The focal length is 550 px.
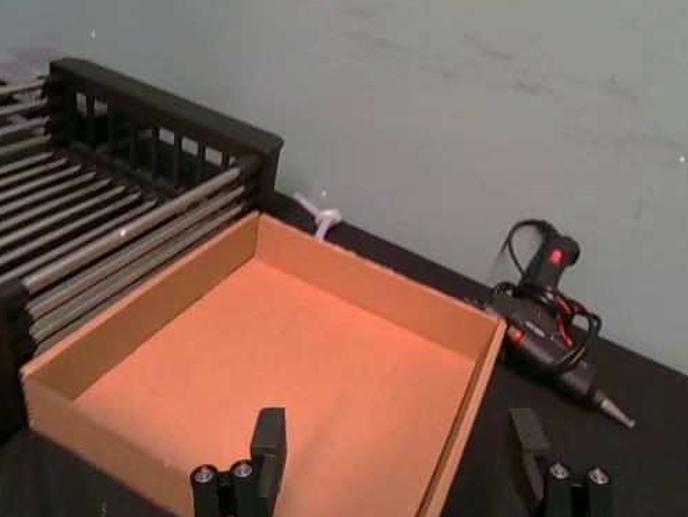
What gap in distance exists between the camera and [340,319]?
0.392 meters

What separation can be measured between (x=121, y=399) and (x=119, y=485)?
0.052 meters

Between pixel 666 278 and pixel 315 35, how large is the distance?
0.339 metres

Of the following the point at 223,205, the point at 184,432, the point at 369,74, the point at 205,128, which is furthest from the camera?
the point at 369,74

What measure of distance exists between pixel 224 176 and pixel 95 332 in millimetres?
131

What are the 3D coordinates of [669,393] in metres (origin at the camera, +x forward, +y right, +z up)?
(0.389, 0.241, -0.100)

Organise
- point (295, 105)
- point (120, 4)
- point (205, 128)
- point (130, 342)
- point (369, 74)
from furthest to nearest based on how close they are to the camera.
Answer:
point (120, 4), point (295, 105), point (369, 74), point (205, 128), point (130, 342)

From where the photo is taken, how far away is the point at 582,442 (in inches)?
13.22

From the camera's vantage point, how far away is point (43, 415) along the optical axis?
270mm

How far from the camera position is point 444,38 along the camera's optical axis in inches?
15.99

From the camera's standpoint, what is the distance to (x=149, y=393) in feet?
1.017

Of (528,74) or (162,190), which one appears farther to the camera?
(162,190)

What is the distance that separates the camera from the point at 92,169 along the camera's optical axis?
474mm

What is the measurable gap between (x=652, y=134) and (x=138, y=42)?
1.548 feet

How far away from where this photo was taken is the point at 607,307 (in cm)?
43.3

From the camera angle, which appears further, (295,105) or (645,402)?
(295,105)

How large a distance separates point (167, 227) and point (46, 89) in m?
0.208

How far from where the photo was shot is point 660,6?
13.17 inches

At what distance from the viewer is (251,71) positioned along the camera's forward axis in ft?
1.645

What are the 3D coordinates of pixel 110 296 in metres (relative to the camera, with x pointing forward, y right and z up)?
(0.311, -0.129, -0.021)

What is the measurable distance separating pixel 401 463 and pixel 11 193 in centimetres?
34.6

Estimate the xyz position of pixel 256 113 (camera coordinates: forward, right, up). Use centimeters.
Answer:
(51.7, -8.1, 13.5)

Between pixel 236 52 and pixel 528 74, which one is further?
pixel 236 52
